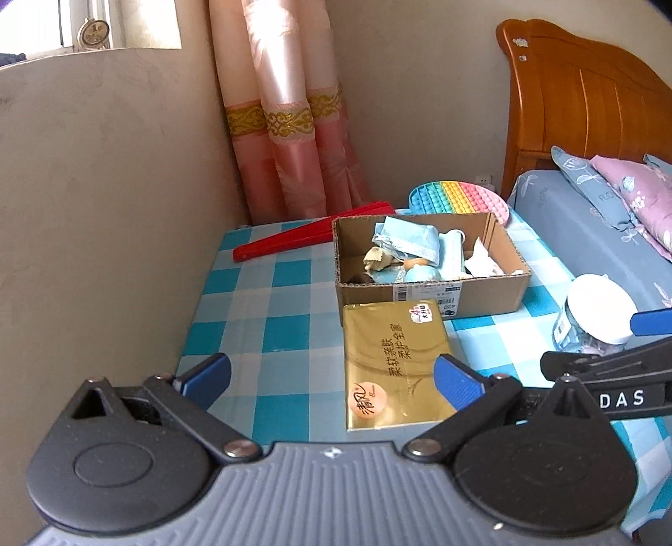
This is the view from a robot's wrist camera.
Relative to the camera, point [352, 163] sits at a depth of 107cm.
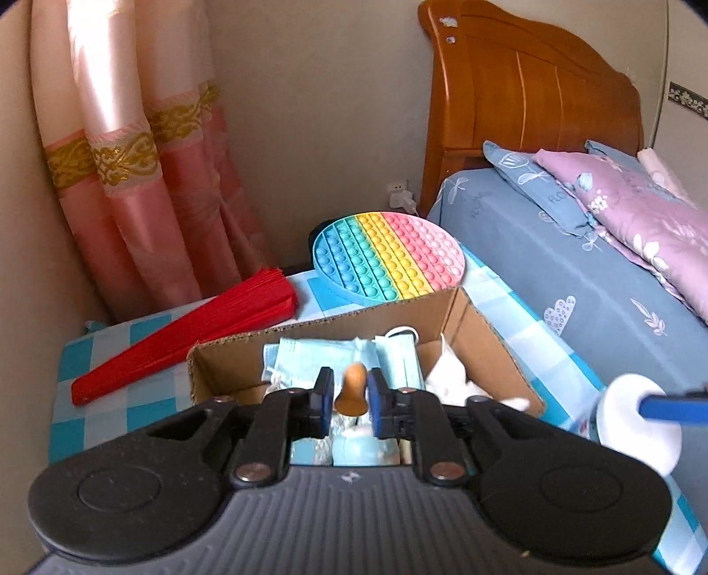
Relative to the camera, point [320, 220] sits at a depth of 116cm.
